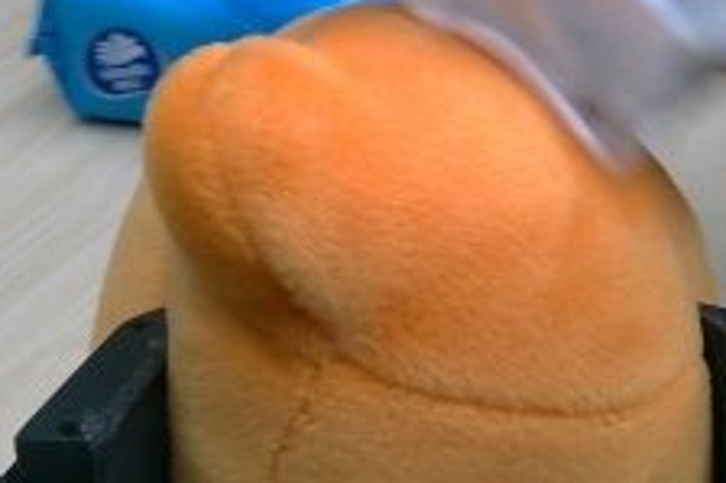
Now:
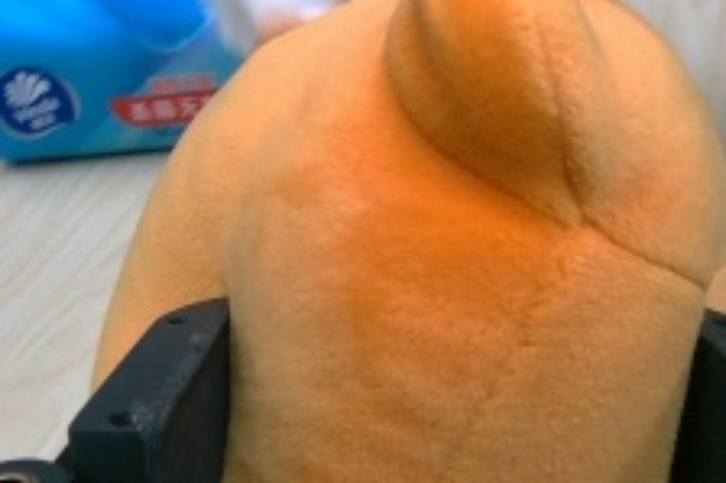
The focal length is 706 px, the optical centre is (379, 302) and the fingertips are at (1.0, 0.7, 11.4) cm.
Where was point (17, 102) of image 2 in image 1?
[107, 60]
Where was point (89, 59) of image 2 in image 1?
[189, 34]
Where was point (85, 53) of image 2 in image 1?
[187, 27]
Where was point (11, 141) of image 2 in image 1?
[89, 96]
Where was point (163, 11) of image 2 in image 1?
[271, 1]
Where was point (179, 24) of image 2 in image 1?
[286, 18]
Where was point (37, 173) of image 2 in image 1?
[109, 132]
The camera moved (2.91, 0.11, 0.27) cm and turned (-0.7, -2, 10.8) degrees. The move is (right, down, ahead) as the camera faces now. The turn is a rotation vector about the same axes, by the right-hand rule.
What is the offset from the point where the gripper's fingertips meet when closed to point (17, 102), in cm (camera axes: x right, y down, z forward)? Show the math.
Same point in image 1: (107, 60)
Lens distortion: small
With the camera's turn undone = (107, 60) rotated by (0.7, 2, -10.8) degrees = (93, 106)
Disparity in x = 93 - 17 = 76 px
Pixels from centre = 93 - 379 = -286 px
Depth = (focal length × move right - pixels from centre × move ahead) / disparity = (706 × 2.91 - (-286) × 0.27) / 76 = (2054.46 - (-77.22)) / 76 = 2131.68 / 76 = 28.0 cm
Right of the camera ≈ -14.5 cm
Down from the camera ≈ -8.0 cm
Offset = (right, down, depth) - fingertips = (-14.5, -8.0, 28.0) - (1.0, 0.7, 11.4) = (-15.5, -8.7, 16.6) cm
Would closing now pinch that exact spot? no
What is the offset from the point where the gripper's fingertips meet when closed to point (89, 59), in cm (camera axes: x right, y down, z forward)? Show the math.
Same point in image 1: (189, 34)
Lens distortion: small
With the camera's turn undone = (189, 34) rotated by (0.7, 2, -10.8) degrees = (167, 65)
Disparity in x = 167 - 89 = 78 px
Pixels from centre = 167 - 379 = -212 px
Depth = (focal length × move right - pixels from centre × move ahead) / disparity = (706 × 2.91 - (-212) × 0.27) / 78 = (2054.46 - (-57.24)) / 78 = 2111.7 / 78 = 27.1 cm
Right of the camera = (x - centre x) × depth / focal length = (89 - 379) × 27.1 / 706 = -11.1 cm
Down from the camera = (y - centre y) × depth / focal length = (59 - 302) × 27.1 / 706 = -9.3 cm
Offset = (right, down, depth) - fingertips = (-11.1, -9.3, 27.1) - (1.0, 0.7, 11.4) = (-12.1, -10.0, 15.7) cm
Would closing now pinch that exact spot? no
